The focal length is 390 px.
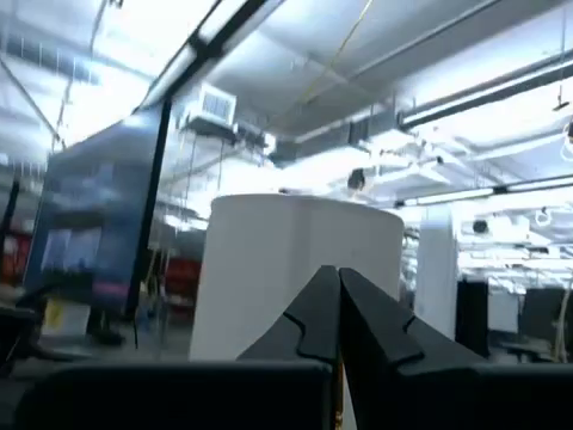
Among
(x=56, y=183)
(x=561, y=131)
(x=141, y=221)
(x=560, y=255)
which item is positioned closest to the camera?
(x=141, y=221)

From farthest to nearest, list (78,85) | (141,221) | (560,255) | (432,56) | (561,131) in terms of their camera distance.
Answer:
(560,255)
(78,85)
(561,131)
(432,56)
(141,221)

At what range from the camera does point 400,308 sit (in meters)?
0.076

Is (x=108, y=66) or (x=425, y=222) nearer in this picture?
(x=108, y=66)

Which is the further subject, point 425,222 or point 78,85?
point 425,222

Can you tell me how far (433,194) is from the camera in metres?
4.078

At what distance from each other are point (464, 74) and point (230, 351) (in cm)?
316.4

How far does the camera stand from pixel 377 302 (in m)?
0.080

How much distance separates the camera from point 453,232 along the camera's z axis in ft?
14.524

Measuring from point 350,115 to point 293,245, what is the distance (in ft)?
11.724

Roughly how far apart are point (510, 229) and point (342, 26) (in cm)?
294.3

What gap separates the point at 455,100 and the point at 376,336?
3194mm

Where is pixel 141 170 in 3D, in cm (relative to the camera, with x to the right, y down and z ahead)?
(-30.0, -9.3, 81.6)

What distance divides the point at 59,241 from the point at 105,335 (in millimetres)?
313

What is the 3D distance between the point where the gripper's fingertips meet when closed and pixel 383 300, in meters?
0.028

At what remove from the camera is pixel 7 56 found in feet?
10.467

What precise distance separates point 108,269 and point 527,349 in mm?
2870

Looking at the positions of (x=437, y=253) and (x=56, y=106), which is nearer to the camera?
(x=56, y=106)

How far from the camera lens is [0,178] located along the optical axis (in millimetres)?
3900

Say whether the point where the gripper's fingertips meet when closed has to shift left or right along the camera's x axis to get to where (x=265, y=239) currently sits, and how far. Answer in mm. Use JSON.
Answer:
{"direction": "left", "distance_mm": 28}

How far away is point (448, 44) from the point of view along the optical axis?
2622 mm

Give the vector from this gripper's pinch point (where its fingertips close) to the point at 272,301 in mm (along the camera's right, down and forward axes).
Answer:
(-23, 35, 136)

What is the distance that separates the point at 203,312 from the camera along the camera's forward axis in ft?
0.900

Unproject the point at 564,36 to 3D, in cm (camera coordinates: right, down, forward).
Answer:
(175.1, -112.6, 236.1)

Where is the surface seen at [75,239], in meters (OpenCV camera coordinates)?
(-0.513, 0.060, 0.963)

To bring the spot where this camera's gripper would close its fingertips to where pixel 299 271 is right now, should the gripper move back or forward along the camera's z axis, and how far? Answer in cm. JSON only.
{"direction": "forward", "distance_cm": 13.5}

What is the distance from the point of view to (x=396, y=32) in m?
2.616
